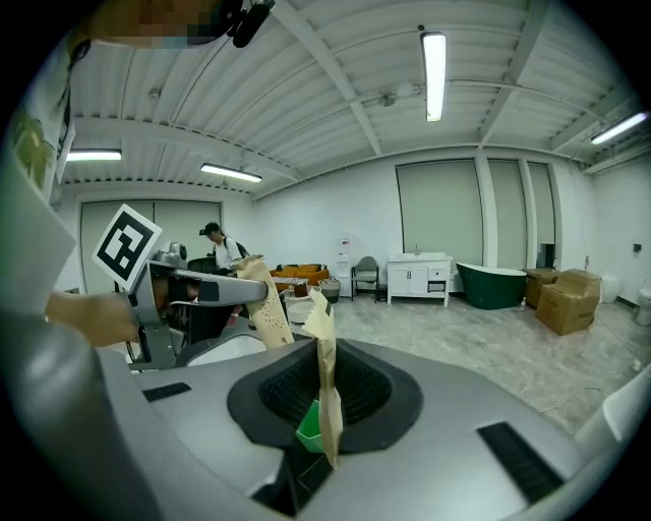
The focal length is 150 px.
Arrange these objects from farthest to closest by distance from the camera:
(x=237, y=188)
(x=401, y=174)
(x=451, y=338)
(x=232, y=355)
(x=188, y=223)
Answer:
(x=237, y=188) > (x=188, y=223) > (x=401, y=174) > (x=451, y=338) > (x=232, y=355)

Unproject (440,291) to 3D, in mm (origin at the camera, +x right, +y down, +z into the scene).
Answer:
(1950, 462, 2272)

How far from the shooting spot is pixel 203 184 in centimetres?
327.6

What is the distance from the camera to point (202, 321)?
0.154 m

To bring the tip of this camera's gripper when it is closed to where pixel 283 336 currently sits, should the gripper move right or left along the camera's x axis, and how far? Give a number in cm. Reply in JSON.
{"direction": "left", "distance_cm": 5.0}

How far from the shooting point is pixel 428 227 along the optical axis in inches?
108.09

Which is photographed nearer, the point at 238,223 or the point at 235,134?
the point at 235,134

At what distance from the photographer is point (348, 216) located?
11.241 feet

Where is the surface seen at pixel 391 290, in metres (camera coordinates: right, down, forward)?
(1.165, 0.472, 2.659)

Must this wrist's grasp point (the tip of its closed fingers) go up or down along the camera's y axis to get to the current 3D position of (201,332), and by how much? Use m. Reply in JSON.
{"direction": "down", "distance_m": 0.033}

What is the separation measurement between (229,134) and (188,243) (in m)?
3.020

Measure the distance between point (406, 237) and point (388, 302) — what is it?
4.563ft

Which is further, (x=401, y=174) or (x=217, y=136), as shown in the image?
(x=401, y=174)

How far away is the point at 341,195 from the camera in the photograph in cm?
342.9

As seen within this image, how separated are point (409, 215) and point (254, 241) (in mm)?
4514

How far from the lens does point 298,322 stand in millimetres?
2344

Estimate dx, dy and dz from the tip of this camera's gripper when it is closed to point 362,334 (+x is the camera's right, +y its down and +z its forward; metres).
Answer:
(0.478, 0.866, 1.798)

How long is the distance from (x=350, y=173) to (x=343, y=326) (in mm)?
3224

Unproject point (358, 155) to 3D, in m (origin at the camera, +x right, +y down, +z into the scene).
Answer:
(0.682, -2.354, 2.883)

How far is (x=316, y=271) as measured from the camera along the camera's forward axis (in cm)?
385.7

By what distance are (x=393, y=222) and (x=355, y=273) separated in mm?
1352

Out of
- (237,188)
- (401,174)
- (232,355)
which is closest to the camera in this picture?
(232,355)

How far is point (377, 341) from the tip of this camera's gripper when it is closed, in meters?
1.930

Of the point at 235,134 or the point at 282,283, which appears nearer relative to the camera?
the point at 235,134

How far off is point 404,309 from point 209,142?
430.6 cm

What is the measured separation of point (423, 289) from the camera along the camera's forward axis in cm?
238.1

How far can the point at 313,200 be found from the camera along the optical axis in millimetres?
3764
